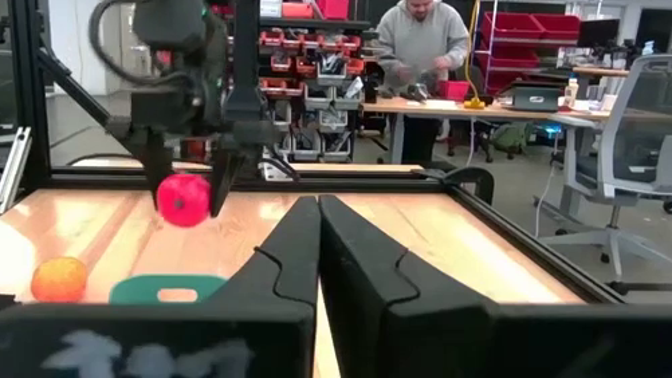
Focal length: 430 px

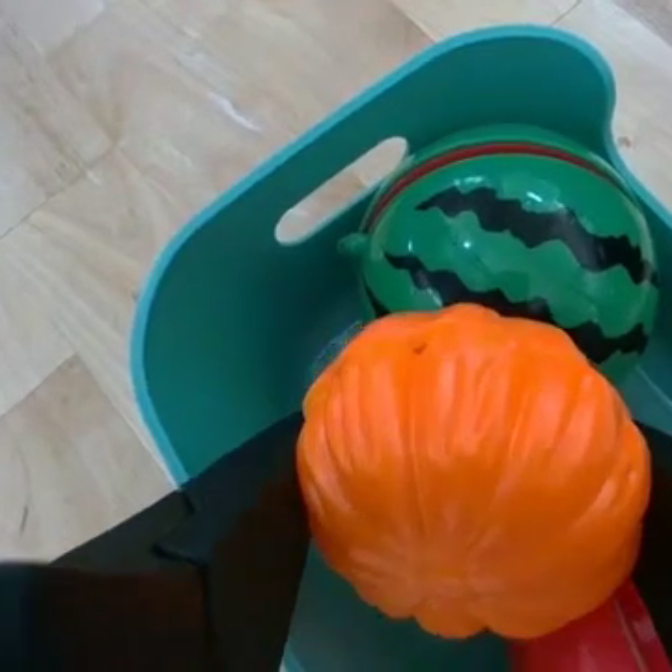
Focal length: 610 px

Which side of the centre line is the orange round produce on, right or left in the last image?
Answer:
right
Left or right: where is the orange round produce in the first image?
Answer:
left
